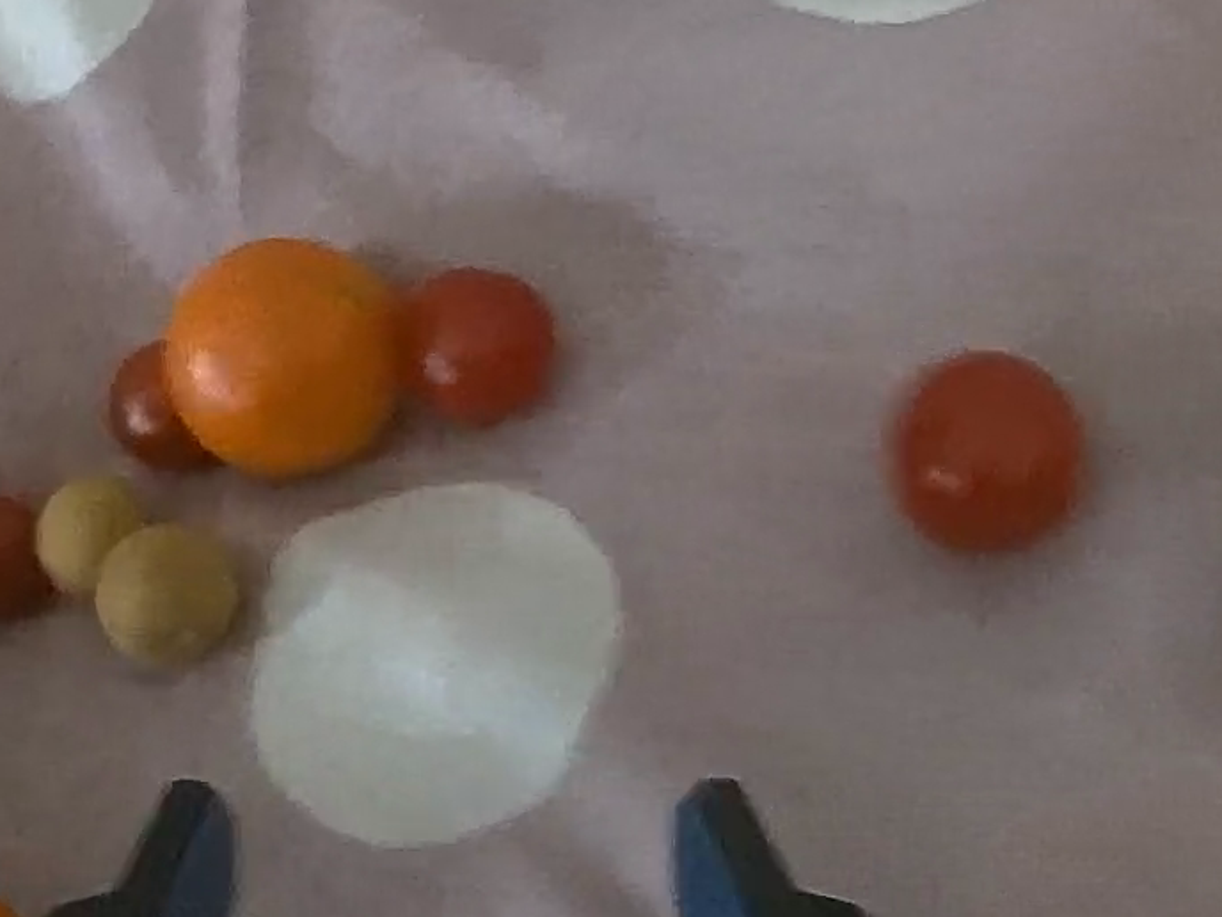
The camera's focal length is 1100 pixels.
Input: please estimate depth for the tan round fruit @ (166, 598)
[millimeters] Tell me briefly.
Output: The tan round fruit @ (166, 598) sits 185 millimeters from the camera.
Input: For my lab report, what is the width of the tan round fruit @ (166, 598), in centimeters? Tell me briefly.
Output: The real-world width of the tan round fruit @ (166, 598) is close to 2.5 centimeters.
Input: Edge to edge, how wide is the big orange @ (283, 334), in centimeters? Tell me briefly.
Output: The real-world width of the big orange @ (283, 334) is close to 4.3 centimeters.
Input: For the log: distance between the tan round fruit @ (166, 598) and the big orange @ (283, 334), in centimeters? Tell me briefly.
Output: The 3D distance between the tan round fruit @ (166, 598) and the big orange @ (283, 334) comes to 5.0 centimeters.
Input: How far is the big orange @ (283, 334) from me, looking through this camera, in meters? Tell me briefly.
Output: The depth of the big orange @ (283, 334) is 0.187 meters.
